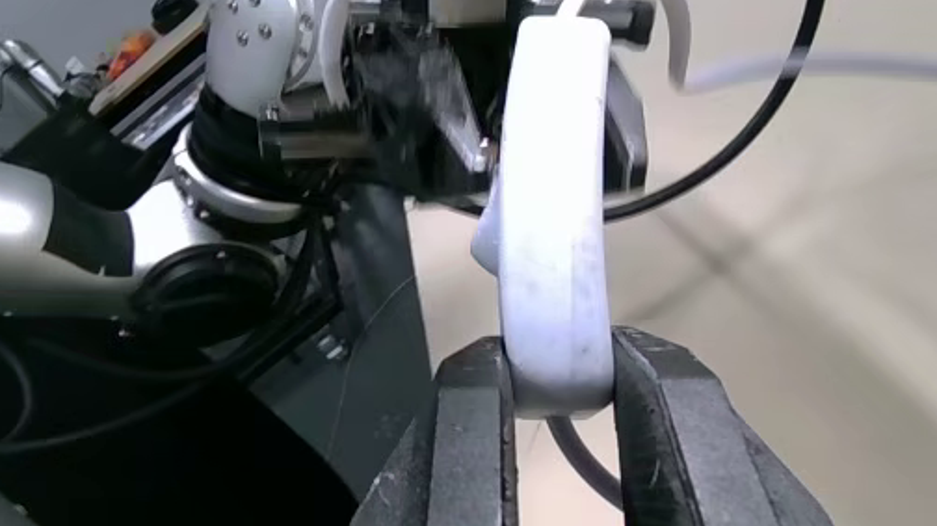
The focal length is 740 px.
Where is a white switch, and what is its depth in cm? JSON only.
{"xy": [549, 244], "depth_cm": 9.4}
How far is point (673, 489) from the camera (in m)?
0.067
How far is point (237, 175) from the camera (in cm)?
32.3
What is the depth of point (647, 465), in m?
0.073
